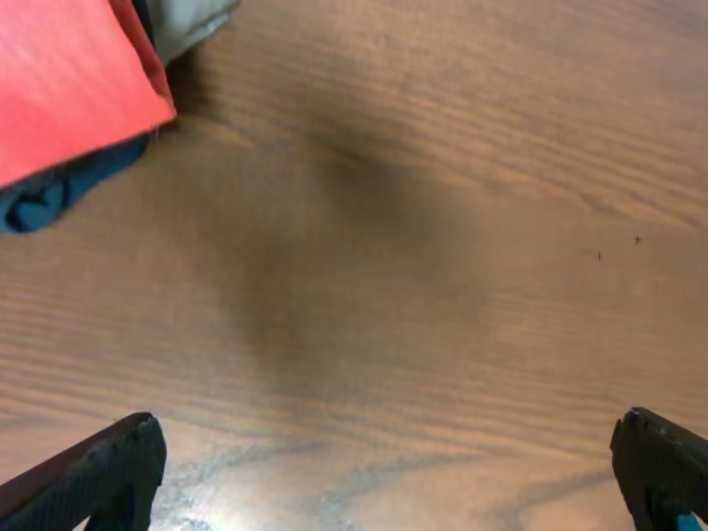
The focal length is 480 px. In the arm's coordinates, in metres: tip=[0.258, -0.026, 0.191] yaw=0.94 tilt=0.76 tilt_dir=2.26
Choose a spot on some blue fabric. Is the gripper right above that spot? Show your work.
Blue fabric: at (27, 208)
Spot straight below the gripper: (308, 410)
Error right in the image ≈ -0.158 m
Error up in the image ≈ 0.103 m
Image right, in the arm's axes = (cos(yaw), sin(yaw)) = (cos(0.94), sin(0.94)) = (0.590, 0.808)
Image up, in the arm's axes = (-sin(yaw), cos(yaw)) = (-0.808, 0.590)
Move = error right × image right + error up × image up = -0.158 × (0.590, 0.808) + 0.103 × (-0.808, 0.590) = (-0.176, -0.067) m
New position = tip + move = (0.258, -0.026) + (-0.176, -0.067) = (0.082, -0.093) m
Distance to move = √((-0.176)² + (-0.067)²) = 0.188 m
Lined up (within 0.02 m)? 0.188 ≥ 0.02, so no
